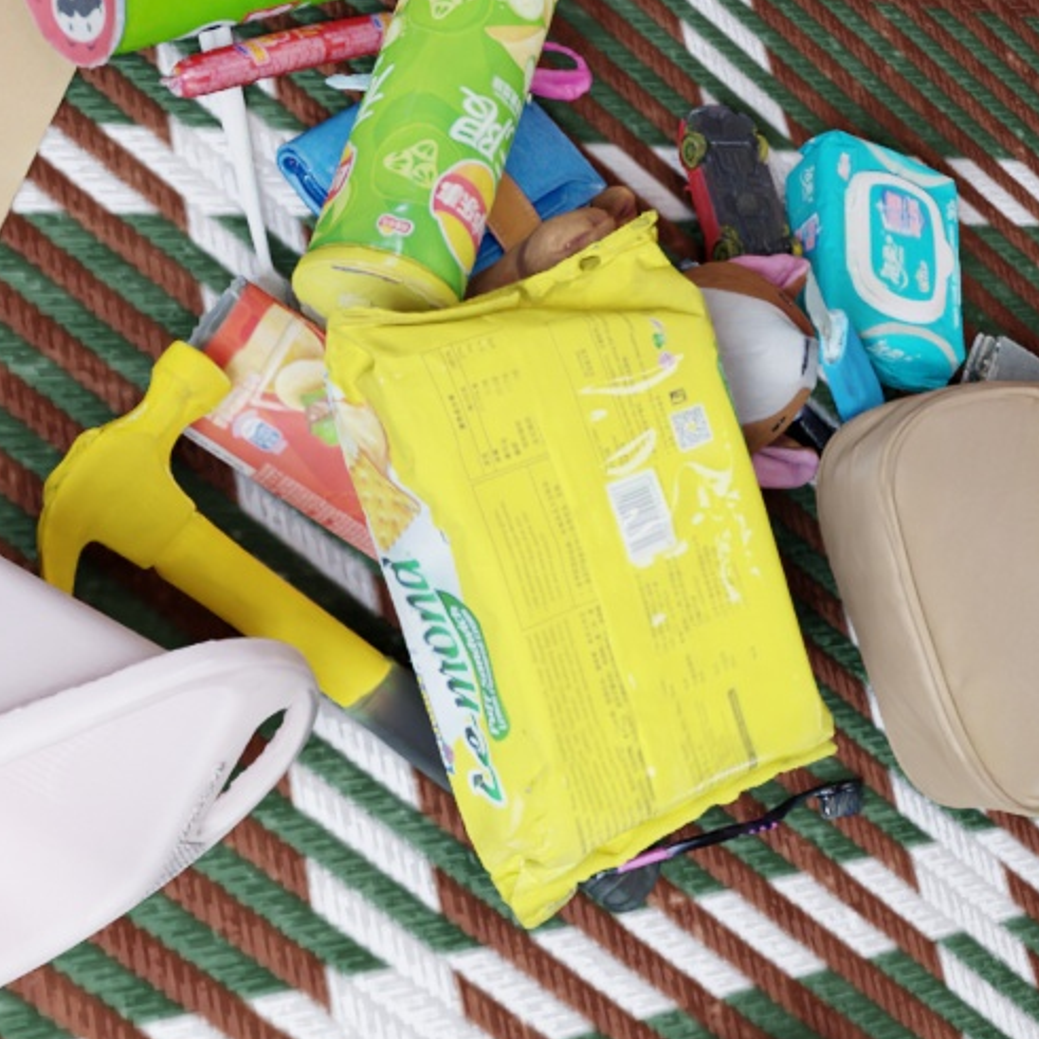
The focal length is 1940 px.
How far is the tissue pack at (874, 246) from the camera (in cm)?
103.2
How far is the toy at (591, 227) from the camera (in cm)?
89.2
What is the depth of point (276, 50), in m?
0.889
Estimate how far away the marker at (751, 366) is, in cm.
98.6
